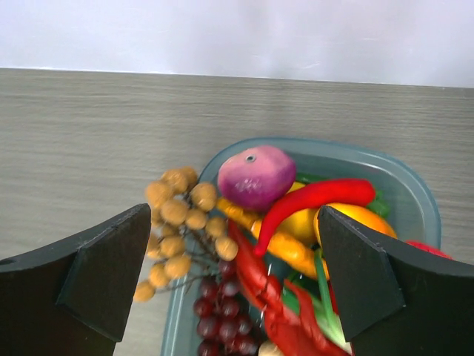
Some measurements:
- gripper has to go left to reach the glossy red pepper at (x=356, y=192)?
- No
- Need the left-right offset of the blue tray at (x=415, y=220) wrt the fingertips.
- Right by 18.4 cm
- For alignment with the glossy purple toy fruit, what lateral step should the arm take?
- Right by 1.9 cm
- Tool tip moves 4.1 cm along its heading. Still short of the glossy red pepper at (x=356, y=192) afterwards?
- Yes
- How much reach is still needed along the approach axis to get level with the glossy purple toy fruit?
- 8.3 cm
